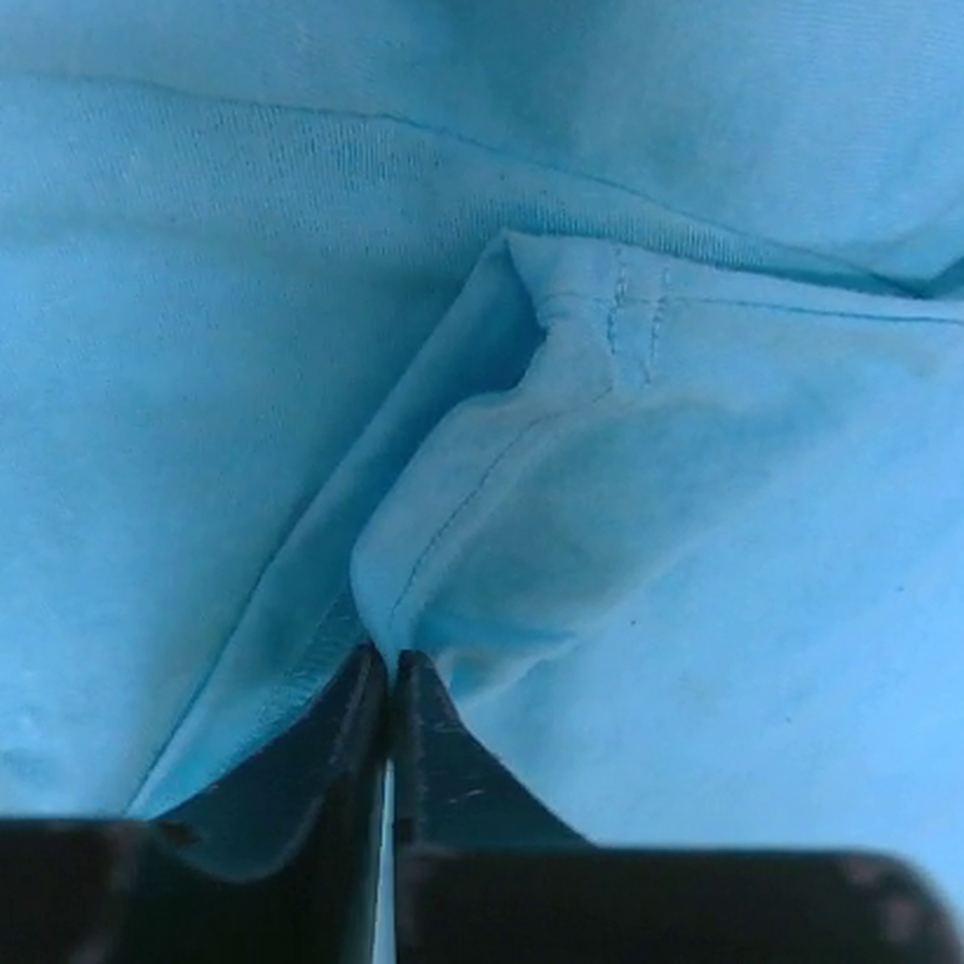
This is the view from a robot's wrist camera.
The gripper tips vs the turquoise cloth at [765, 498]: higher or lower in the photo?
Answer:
The gripper tips are lower in the photo.
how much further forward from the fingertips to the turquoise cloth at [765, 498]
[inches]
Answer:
Close to 1.1 in.
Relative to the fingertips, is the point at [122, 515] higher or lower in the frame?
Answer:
The point at [122, 515] is higher in the frame.
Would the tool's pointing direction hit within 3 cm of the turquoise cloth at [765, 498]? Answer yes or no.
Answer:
No.
